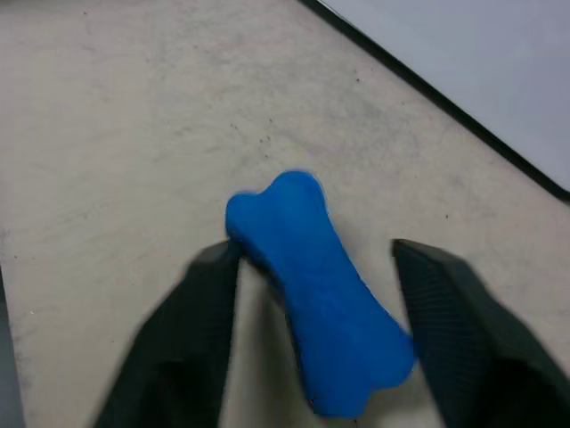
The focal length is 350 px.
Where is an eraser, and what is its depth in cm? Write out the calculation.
Position in the image: (321, 304)
Edges: (269, 185), (370, 392)
Apparent size = √((370 − 269)² + (392 − 185)²) = 230 px
Physical size ≈ 6.8 cm
Depth = focal length × physical size ÷ apparent size = 350 × 6.8 ÷ 230 = 10.3 cm
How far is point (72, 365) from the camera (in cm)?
10.5
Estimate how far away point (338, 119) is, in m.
0.166
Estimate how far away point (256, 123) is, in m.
0.161
